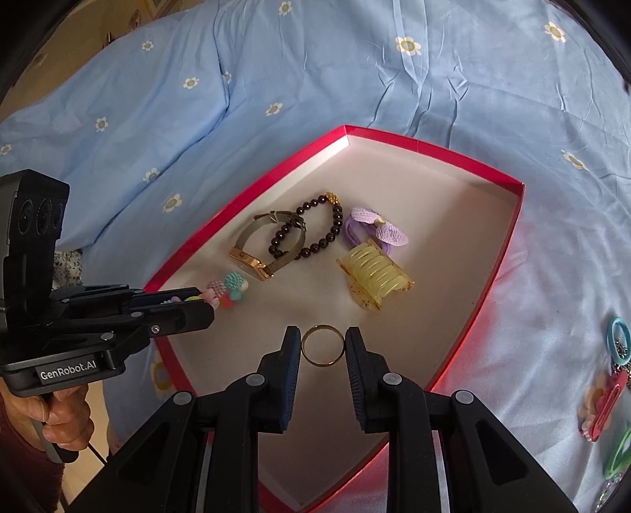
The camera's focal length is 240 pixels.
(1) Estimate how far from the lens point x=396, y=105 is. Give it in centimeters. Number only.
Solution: 32
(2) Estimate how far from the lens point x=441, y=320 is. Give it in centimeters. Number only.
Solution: 13
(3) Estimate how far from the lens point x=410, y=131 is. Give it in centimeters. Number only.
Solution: 29
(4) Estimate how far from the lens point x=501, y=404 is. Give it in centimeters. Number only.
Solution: 9
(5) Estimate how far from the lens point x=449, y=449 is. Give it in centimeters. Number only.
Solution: 5
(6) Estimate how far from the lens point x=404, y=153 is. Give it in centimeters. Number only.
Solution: 22
